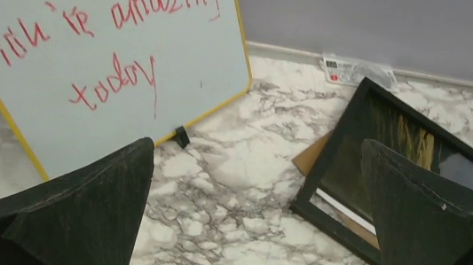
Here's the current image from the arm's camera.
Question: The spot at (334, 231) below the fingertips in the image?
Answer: Yes.

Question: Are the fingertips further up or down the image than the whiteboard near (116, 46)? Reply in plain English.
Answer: The fingertips are further down in the image.

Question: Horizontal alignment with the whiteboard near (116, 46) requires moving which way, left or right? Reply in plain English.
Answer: Left, as far as I can tell.

